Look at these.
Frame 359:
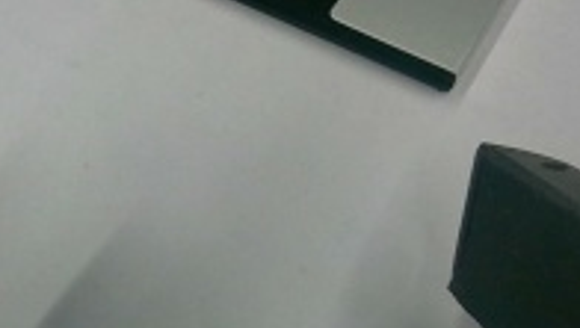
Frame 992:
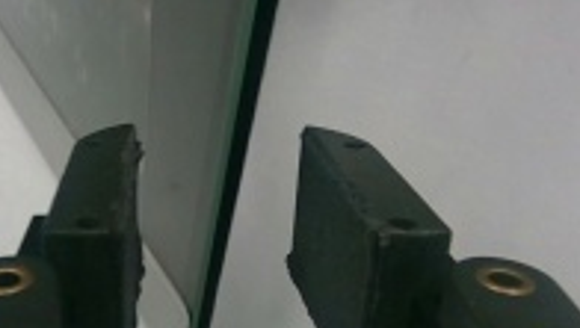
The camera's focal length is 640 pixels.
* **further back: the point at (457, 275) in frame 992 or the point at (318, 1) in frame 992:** the point at (318, 1) in frame 992
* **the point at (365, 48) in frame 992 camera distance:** 22.1 cm
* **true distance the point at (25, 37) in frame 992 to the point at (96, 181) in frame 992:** 12.5 cm
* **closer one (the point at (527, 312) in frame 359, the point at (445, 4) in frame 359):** the point at (527, 312) in frame 359
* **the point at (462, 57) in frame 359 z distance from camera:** 14.5 cm
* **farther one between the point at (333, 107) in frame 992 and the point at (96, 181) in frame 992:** the point at (333, 107) in frame 992
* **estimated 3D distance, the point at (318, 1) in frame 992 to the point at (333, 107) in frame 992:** 5.1 cm
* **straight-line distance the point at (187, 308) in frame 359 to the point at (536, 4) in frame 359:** 10.3 cm
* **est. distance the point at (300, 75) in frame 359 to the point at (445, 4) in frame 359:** 3.8 cm
